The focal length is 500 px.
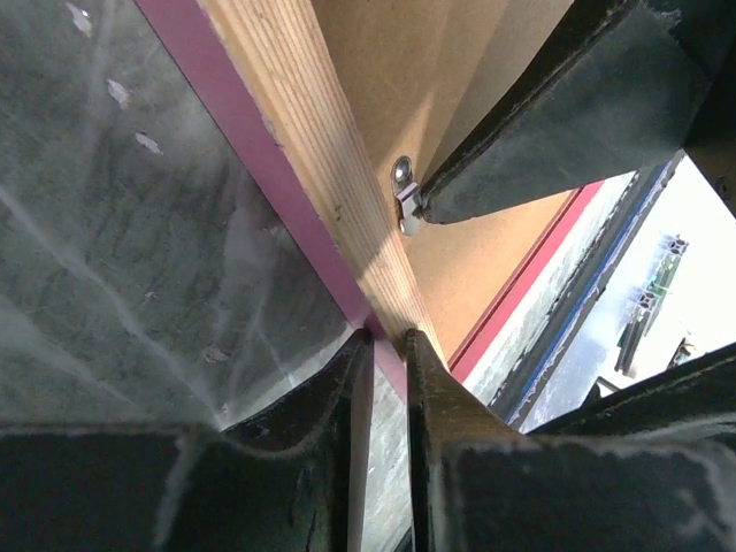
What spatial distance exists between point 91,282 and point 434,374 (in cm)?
6.6

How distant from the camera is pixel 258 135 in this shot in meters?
0.090

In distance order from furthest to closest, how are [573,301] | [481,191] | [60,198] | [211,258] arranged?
[573,301] > [481,191] > [211,258] > [60,198]

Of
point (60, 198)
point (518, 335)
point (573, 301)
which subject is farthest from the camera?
point (573, 301)

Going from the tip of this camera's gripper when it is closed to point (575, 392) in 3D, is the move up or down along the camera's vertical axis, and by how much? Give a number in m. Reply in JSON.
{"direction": "down", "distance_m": 0.140}

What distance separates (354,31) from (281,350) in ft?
0.265

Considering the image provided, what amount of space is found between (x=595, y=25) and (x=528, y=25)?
5.0 centimetres

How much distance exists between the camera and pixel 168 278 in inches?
3.93

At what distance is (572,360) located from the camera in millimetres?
498

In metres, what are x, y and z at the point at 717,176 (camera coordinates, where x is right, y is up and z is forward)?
(0.093, 0.027, 0.124)

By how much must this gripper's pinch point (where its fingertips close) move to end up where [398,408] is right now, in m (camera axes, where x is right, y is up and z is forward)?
(0.007, -0.040, 0.067)

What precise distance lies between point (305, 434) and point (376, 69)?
0.074m

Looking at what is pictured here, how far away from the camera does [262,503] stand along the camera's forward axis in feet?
0.157

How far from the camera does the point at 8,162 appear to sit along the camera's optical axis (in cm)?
7.2

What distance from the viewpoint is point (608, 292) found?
497 mm

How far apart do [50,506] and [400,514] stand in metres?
0.286

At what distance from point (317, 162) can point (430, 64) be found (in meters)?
0.047

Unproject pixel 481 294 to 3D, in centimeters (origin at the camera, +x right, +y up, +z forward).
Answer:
(4.7, -0.8, 20.2)

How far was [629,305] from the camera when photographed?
2.365 ft

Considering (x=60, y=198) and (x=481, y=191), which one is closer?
(x=60, y=198)

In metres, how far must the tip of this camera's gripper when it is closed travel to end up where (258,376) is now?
0.040

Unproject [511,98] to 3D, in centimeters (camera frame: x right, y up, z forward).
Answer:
(3.3, 4.1, 11.1)

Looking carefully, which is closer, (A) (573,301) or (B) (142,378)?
(B) (142,378)

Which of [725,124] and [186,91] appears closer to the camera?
[186,91]

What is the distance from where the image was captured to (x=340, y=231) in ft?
0.334

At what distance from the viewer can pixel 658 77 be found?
0.107m

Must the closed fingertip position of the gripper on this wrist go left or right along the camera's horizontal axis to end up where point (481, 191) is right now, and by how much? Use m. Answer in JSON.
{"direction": "right", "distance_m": 0.023}
